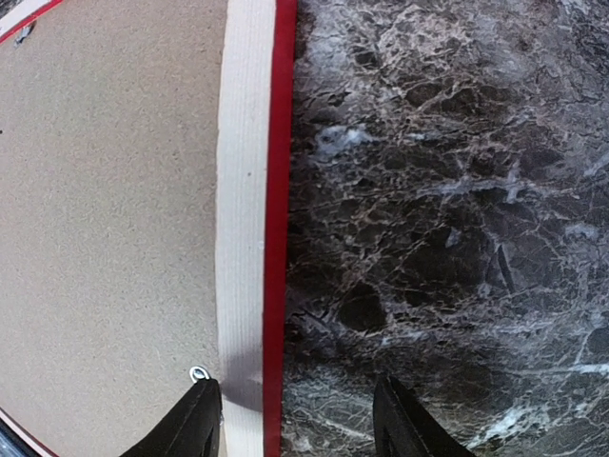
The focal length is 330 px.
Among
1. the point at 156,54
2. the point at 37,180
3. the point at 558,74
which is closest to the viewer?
the point at 558,74

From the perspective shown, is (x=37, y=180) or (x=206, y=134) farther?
(x=37, y=180)

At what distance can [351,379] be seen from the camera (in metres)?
0.108

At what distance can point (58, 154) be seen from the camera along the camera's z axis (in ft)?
0.409

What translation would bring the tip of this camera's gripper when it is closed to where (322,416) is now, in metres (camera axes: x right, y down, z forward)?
(0.010, 0.021, 0.019)

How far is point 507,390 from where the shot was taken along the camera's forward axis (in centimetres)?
9.2

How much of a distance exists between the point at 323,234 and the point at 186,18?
0.092 meters

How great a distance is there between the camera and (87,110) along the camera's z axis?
11.5 cm

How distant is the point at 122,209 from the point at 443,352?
0.130 meters

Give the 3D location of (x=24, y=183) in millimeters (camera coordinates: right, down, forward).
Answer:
(-152, -26, 137)

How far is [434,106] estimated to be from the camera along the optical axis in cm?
8.9

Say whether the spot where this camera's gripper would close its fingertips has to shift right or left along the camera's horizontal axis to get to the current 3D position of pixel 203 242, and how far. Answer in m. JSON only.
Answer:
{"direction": "left", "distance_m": 0.032}

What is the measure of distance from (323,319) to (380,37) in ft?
0.312

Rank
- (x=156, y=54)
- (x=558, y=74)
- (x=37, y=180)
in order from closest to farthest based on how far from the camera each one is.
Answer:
(x=558, y=74), (x=156, y=54), (x=37, y=180)

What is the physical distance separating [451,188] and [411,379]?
0.218ft

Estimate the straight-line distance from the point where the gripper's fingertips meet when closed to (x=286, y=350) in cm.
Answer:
2.1

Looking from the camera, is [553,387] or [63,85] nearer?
[553,387]

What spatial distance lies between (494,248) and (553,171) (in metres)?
0.033

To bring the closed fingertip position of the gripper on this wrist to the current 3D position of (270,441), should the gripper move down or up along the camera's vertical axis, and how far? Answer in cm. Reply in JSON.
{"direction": "down", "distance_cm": 3.1}

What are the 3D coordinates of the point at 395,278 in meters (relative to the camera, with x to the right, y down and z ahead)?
(0.031, 0.016, 0.099)

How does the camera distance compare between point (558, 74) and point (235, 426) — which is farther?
point (235, 426)

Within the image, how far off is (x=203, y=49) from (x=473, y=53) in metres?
0.090

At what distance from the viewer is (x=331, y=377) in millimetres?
110

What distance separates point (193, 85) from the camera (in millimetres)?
100

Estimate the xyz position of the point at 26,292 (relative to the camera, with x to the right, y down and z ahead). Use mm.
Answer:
(-167, 40, 151)

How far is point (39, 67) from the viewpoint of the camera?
0.399 feet

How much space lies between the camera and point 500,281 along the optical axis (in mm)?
90
